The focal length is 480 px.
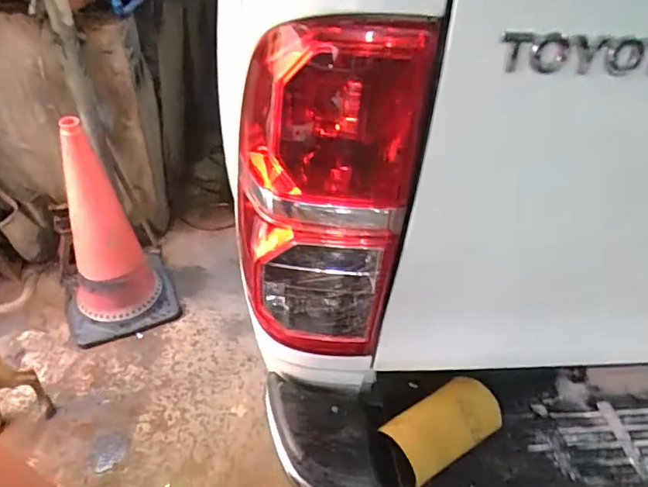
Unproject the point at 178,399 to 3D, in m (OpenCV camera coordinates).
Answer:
(-0.464, 0.498, 1.531)

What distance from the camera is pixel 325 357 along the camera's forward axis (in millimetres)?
573

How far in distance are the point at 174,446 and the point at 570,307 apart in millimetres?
1226

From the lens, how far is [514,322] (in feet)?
1.98

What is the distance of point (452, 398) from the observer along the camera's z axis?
597 millimetres

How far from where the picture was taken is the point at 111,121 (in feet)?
5.57

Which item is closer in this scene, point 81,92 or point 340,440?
point 340,440

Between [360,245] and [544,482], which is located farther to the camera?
[544,482]

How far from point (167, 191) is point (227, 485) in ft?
4.34

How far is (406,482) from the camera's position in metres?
0.54

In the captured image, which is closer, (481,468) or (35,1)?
(481,468)

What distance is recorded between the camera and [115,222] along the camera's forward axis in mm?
1533

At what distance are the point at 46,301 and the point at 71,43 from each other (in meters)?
0.95

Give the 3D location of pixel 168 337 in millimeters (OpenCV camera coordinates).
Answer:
(-564, 341, 1741)

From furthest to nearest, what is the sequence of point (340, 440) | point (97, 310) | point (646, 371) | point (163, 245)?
point (163, 245) > point (97, 310) > point (646, 371) > point (340, 440)

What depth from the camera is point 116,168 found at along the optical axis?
183.9cm

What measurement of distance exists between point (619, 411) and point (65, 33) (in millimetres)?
1644

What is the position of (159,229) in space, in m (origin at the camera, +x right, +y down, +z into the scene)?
(-0.717, -0.059, 2.097)

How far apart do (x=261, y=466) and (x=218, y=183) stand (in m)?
1.37

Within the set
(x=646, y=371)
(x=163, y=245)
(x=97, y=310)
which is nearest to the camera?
(x=646, y=371)

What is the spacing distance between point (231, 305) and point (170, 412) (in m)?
0.45

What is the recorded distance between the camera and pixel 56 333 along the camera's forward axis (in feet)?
5.66

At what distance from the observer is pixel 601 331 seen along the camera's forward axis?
23.16 inches
